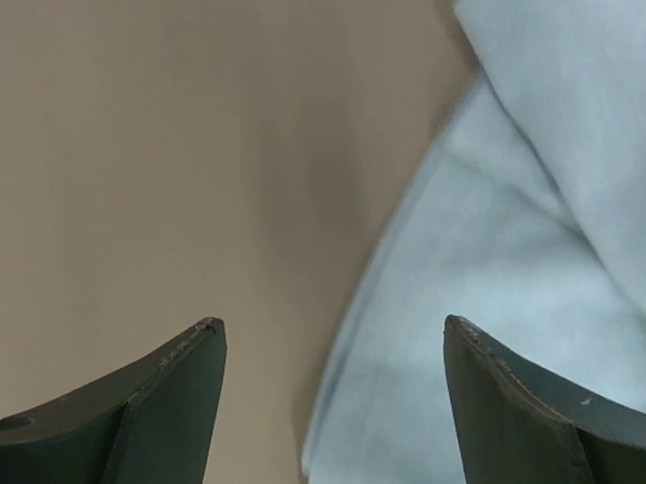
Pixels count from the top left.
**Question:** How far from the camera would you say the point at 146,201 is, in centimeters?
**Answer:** 25.3 cm

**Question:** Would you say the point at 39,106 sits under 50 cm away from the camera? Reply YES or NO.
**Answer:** YES

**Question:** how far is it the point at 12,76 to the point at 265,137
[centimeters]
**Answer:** 14.2 cm

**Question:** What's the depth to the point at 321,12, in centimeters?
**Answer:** 22.1 cm

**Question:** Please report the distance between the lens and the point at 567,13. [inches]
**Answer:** 7.0 in

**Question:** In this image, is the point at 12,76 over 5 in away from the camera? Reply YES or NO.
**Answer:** YES

